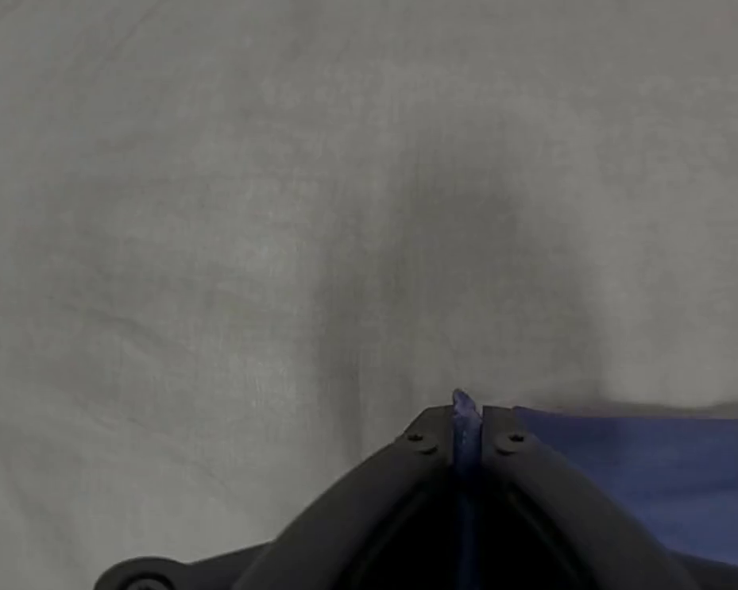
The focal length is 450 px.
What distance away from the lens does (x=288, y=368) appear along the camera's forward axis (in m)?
0.158

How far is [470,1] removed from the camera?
21.2cm

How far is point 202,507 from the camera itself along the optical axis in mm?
147

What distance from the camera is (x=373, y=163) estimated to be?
0.181 meters

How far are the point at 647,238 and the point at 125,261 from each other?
22.1cm

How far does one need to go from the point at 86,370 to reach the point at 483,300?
16.9 centimetres

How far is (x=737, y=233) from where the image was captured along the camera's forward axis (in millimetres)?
134

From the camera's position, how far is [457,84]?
0.188 metres

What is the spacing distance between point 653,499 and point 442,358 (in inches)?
3.35

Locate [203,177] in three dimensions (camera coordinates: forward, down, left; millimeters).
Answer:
(199, -51, 78)

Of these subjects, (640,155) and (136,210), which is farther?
(136,210)

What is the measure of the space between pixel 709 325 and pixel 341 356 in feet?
0.428

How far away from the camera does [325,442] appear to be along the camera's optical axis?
146mm

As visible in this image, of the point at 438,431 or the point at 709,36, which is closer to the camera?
the point at 438,431

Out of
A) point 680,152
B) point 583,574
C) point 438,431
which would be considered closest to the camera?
point 583,574

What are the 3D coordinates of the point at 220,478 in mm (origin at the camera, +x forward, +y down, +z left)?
(149, 65, 54)

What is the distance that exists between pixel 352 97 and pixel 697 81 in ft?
0.569

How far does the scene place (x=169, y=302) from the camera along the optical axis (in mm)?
178

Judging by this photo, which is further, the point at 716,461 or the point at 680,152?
the point at 680,152

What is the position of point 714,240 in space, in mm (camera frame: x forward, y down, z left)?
(136, -17, -131)

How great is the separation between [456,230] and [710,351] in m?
0.103

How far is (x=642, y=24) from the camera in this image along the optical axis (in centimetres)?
18.2

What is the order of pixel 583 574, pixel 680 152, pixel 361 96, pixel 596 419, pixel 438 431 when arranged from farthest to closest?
pixel 361 96, pixel 680 152, pixel 596 419, pixel 438 431, pixel 583 574
